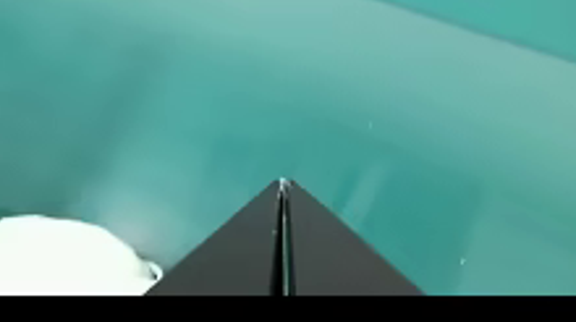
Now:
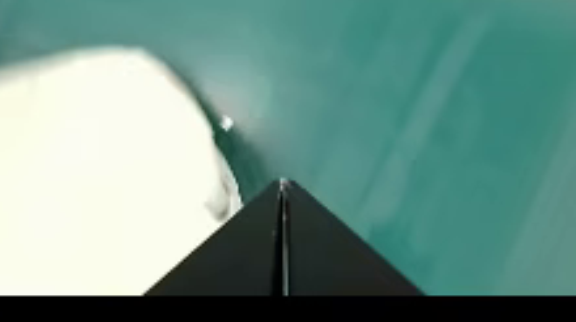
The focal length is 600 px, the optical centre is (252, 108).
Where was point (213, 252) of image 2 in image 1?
on the gripper
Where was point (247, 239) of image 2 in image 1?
on the gripper
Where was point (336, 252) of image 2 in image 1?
on the gripper
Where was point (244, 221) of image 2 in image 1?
on the gripper
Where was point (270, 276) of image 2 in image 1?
on the gripper
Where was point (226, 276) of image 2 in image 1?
on the gripper
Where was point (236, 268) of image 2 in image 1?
on the gripper
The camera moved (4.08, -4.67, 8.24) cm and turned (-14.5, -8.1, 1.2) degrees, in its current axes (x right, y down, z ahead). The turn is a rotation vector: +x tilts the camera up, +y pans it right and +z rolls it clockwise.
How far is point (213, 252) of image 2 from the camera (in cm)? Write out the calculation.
In image 1: it moves with the camera, so can't triangulate
Estimated depth ~ 11.9 cm
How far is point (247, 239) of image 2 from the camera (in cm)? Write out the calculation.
In image 1: it moves with the camera, so can't triangulate
Estimated depth ~ 12.6 cm
